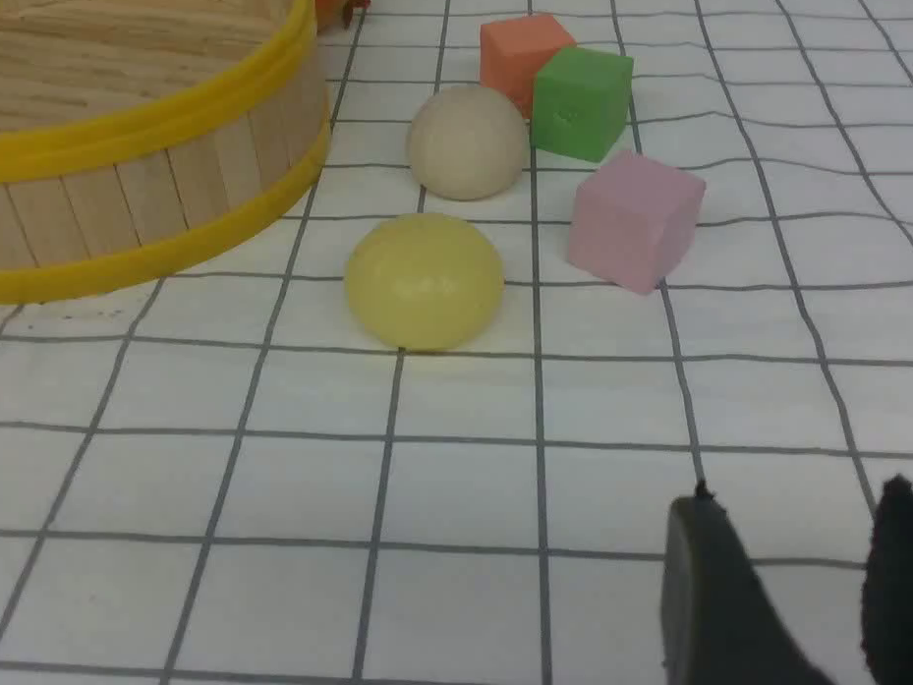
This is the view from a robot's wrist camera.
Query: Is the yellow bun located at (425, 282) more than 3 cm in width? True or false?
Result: True.
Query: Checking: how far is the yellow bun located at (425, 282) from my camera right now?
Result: The camera sees the yellow bun located at (425, 282) at a depth of 29 cm.
